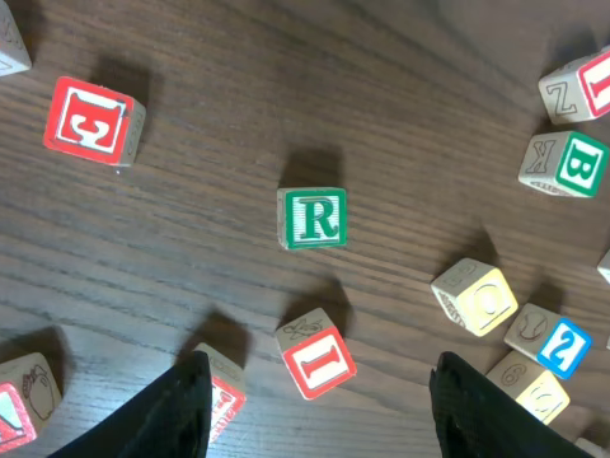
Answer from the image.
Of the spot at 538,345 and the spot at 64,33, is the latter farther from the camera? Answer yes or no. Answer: no
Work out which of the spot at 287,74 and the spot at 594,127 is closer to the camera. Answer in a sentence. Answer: The spot at 287,74 is the nearer one.
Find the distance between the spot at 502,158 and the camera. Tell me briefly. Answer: Roughly 9.7 inches.
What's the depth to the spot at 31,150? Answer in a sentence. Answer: It's roughly 7.8 inches from the lens.
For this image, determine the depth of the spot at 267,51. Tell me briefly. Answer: Estimated at 8.4 inches.
